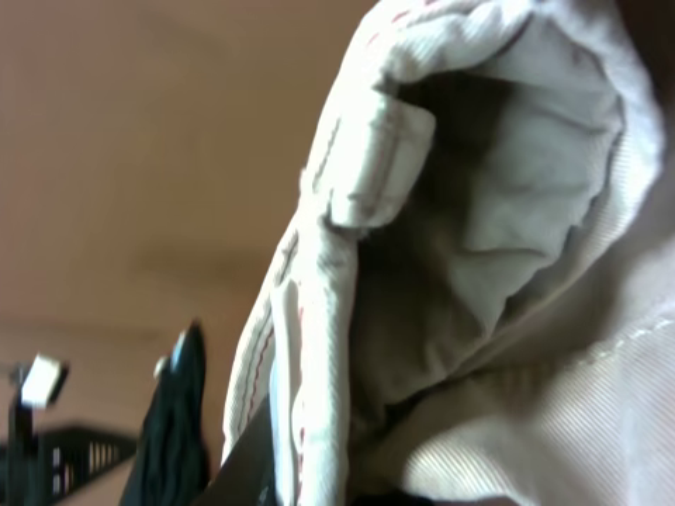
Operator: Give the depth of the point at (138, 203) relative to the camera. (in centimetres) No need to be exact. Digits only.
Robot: 46
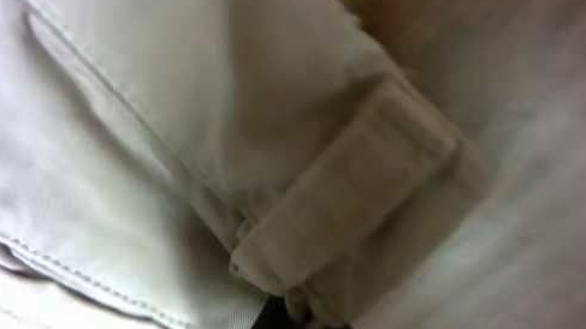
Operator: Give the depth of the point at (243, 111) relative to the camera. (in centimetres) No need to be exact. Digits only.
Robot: 8
